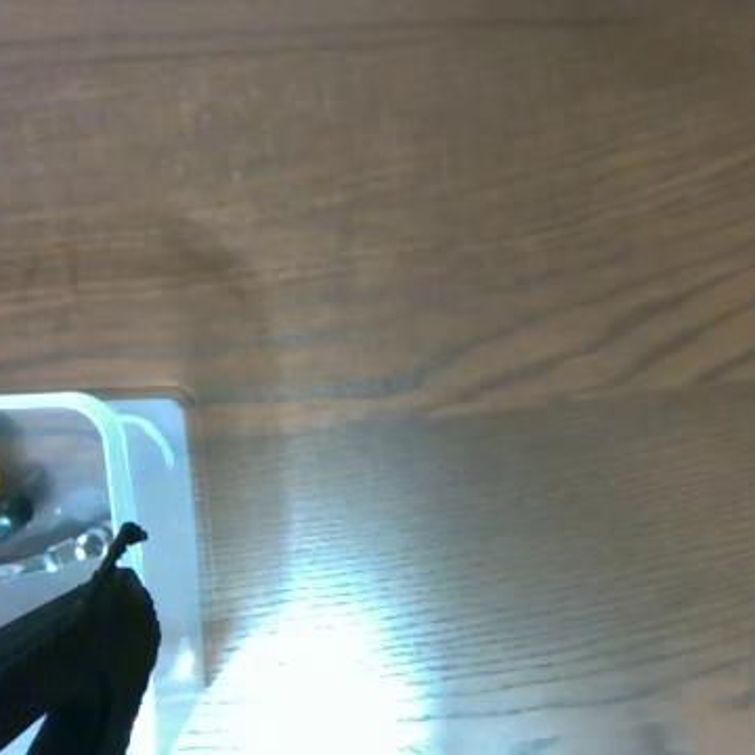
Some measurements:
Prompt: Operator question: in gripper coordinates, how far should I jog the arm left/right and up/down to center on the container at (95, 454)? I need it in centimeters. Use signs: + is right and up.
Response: (-19.7, -11.1)

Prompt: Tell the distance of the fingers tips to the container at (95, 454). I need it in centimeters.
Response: 32.0

